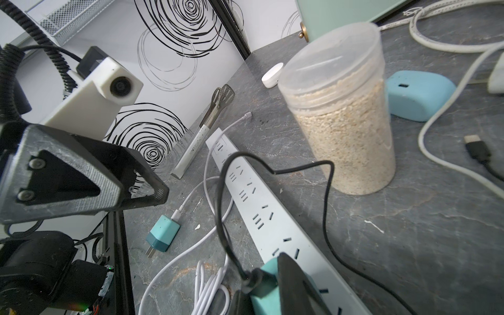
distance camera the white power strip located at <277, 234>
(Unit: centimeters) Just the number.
16.0
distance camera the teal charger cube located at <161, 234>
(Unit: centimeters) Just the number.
29.4
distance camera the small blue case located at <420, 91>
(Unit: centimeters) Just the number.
17.0
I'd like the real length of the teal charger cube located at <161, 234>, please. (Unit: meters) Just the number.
0.078
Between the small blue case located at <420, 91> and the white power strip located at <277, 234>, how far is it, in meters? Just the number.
0.188
